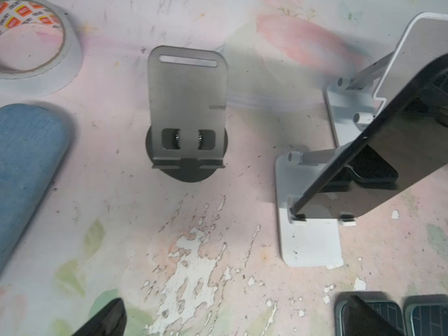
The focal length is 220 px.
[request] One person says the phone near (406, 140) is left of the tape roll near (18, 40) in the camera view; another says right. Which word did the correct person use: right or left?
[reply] right
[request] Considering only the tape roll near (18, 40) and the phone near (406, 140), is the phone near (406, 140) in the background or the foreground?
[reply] the foreground
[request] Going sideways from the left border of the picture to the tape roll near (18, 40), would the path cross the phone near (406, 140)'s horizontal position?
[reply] no
